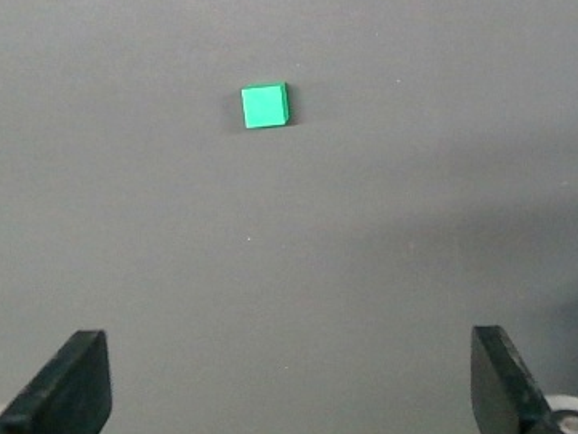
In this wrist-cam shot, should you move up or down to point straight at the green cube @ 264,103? Up.
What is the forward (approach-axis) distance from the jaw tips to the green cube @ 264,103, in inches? 16.2 inches.
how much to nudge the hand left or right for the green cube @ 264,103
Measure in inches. 2.0 inches to the left.
